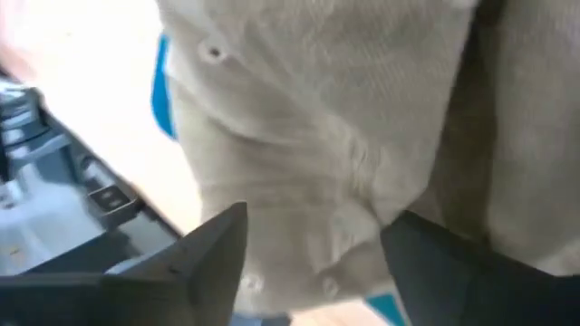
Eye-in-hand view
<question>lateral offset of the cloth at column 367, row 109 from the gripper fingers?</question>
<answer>Just about 0.012 m to the right.</answer>
